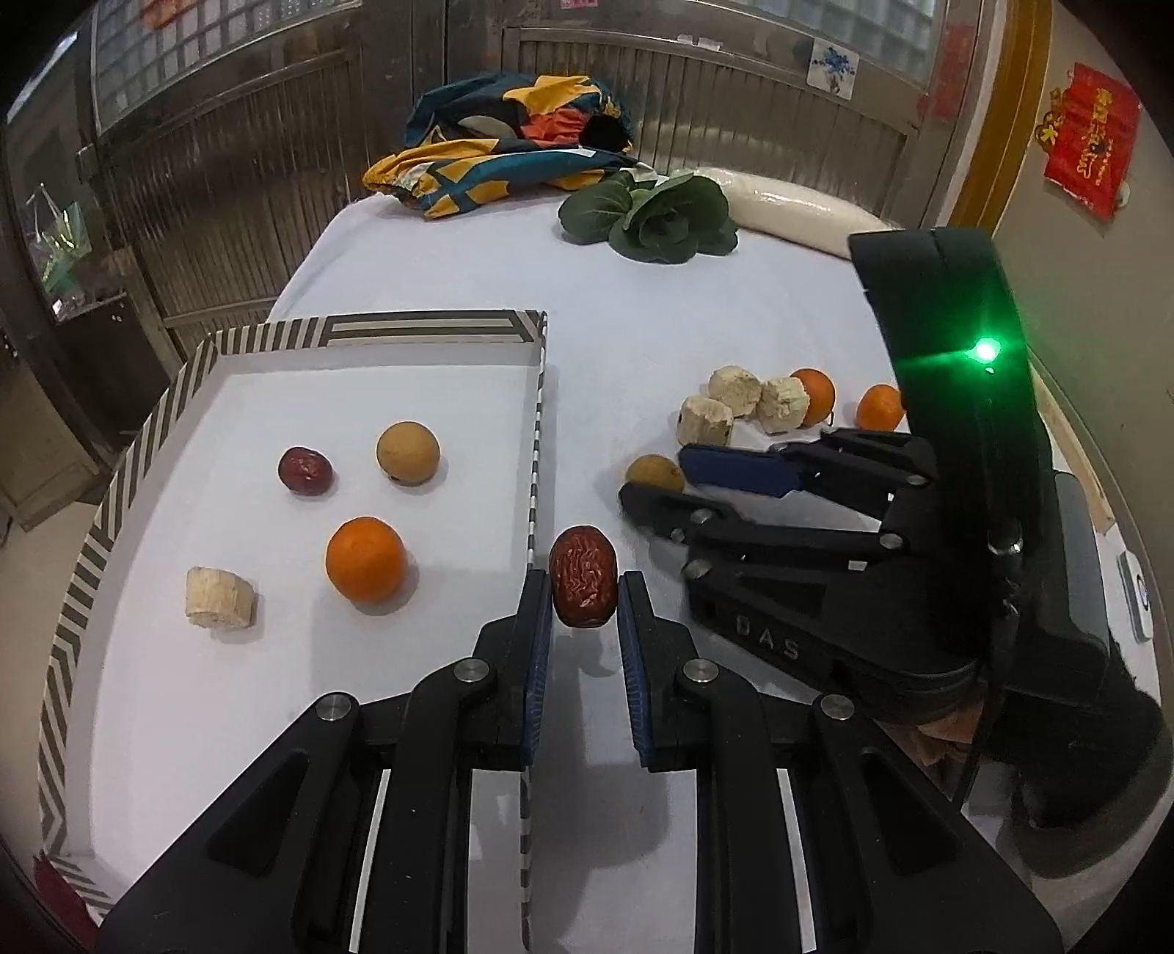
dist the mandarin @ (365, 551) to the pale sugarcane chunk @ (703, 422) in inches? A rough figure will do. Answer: 6 inches.
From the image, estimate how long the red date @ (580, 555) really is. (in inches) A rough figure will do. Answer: 1 inch.
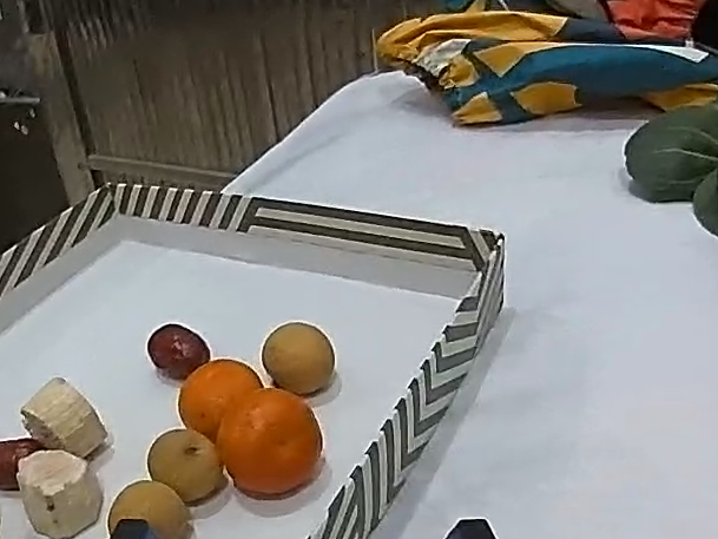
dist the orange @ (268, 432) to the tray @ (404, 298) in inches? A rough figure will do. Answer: 5 inches.
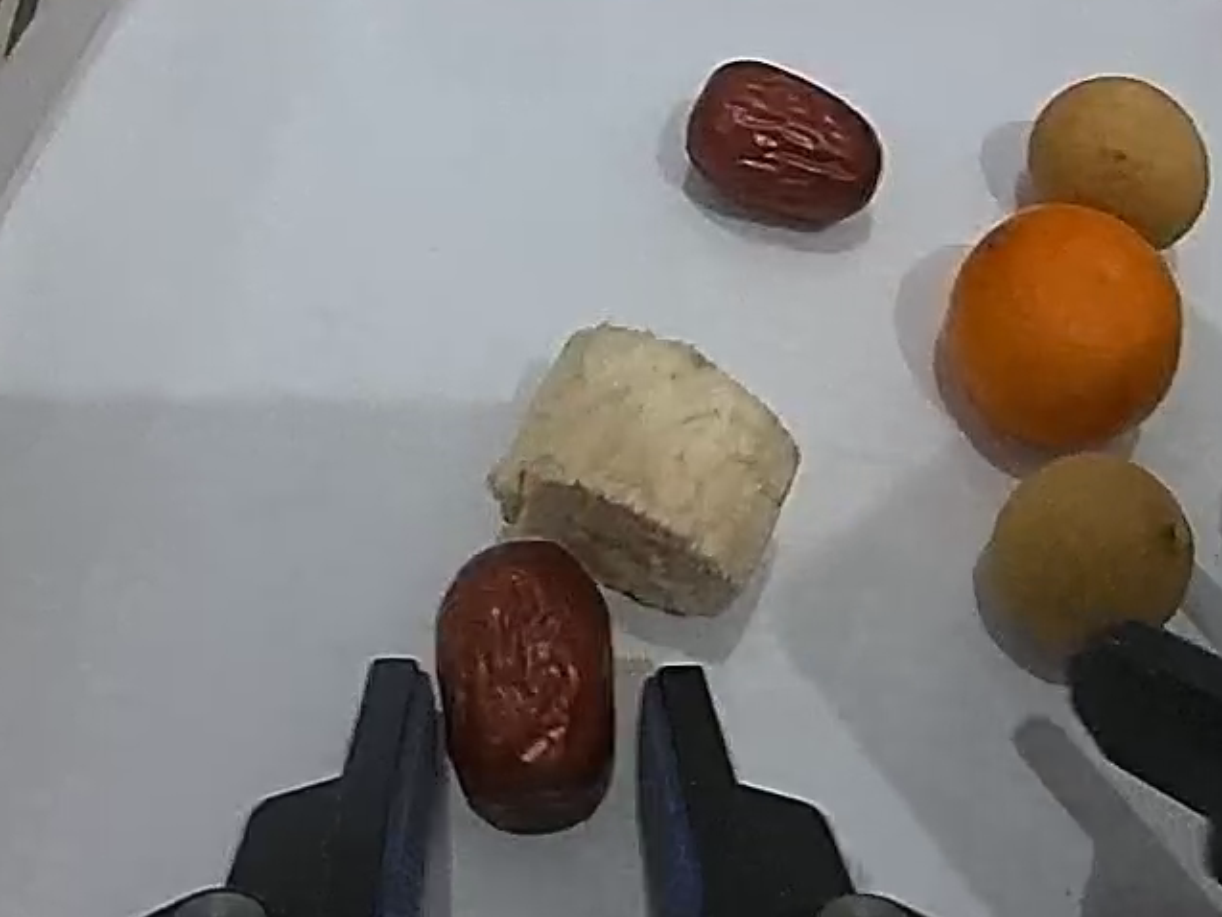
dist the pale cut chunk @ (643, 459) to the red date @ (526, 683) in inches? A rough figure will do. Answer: 1 inch.
